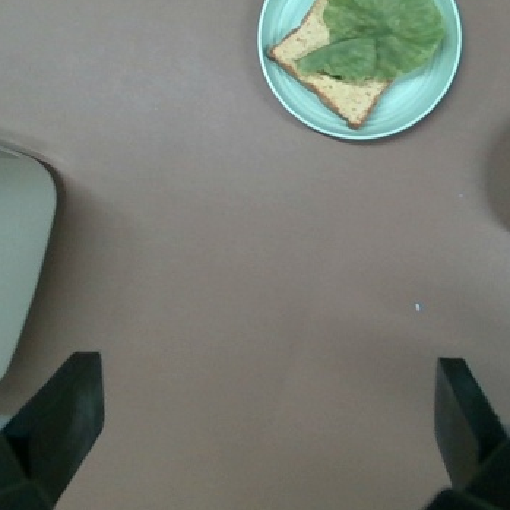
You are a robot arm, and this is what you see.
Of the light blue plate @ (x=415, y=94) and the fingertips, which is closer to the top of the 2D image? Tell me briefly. The light blue plate @ (x=415, y=94) is closer to the top edge than the fingertips.
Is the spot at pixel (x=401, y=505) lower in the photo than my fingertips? Yes.
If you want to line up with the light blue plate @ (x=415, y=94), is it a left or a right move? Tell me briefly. The light blue plate @ (x=415, y=94) lies to the gripper's right.
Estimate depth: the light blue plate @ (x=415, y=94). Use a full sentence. From the look of it, the light blue plate @ (x=415, y=94) is 56.7 centimetres from the camera.
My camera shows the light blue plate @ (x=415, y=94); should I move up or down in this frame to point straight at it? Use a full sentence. Aiming the end effector at the light blue plate @ (x=415, y=94) requires, in the camera image, a move up.
